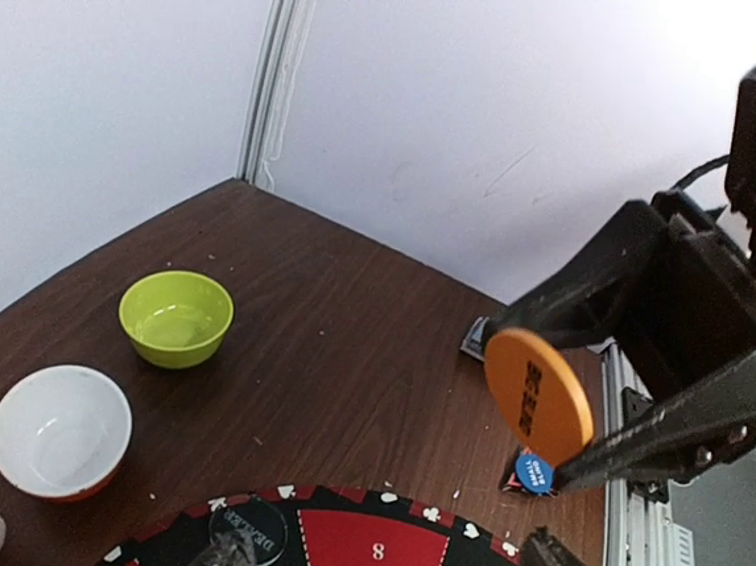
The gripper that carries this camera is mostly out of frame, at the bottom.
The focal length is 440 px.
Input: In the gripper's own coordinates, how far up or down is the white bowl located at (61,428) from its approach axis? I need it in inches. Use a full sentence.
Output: For the arm to point straight at the white bowl located at (61,428), its up/down shift in the gripper frame is 4.4 inches down.
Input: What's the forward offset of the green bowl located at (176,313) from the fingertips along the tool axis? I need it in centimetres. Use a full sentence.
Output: The forward distance from the fingertips along the gripper's pointing direction to the green bowl located at (176,313) is 33.6 centimetres.
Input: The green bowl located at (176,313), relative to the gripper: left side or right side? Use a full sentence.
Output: Relative to my fingers, the green bowl located at (176,313) is on my left.
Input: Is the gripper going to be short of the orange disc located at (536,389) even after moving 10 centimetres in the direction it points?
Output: No.
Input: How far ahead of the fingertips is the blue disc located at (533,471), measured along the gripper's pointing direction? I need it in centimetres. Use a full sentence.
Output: The remaining forward travel before the fingers are even with the blue disc located at (533,471) is 26.8 centimetres.
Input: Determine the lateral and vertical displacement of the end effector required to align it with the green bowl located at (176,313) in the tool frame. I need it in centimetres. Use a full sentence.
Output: In the end effector's frame, pointing the fingers straight at the green bowl located at (176,313) calls for a shift of 22.6 centimetres left and 8.1 centimetres down.
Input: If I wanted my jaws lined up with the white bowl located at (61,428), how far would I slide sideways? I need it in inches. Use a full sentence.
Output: Laterally, the white bowl located at (61,428) lies away from the gripper tips by 10.6 inches left.
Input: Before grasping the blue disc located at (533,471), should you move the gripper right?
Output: Yes.
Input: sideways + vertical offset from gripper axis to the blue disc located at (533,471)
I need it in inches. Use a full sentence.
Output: The sideways and vertical offset from the gripper's axis to the blue disc located at (533,471) is 6.0 inches right and 9.0 inches down.
